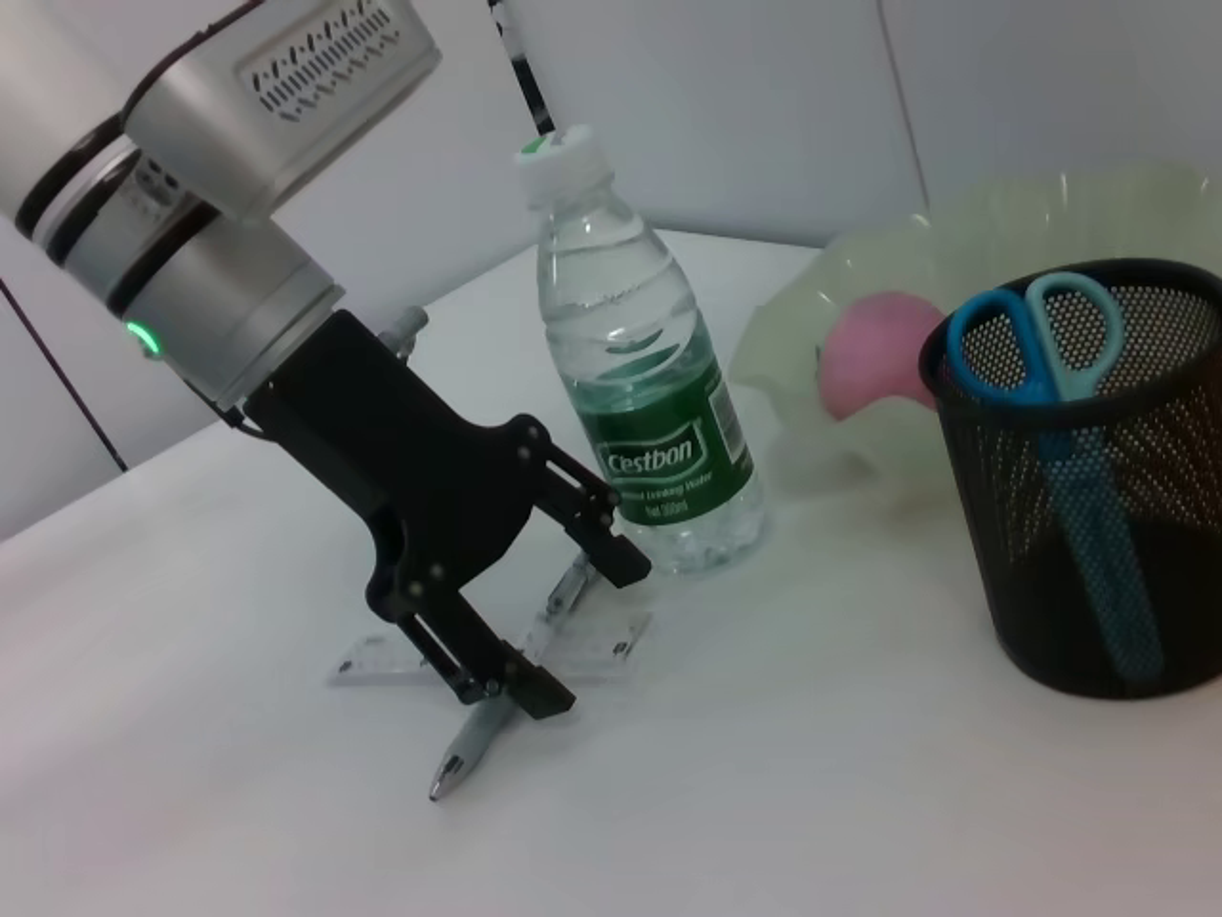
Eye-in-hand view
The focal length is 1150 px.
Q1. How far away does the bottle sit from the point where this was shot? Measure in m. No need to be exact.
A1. 0.42 m

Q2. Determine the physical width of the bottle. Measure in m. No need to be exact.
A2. 0.06 m

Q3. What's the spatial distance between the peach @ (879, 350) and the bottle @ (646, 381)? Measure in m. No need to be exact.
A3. 0.11 m

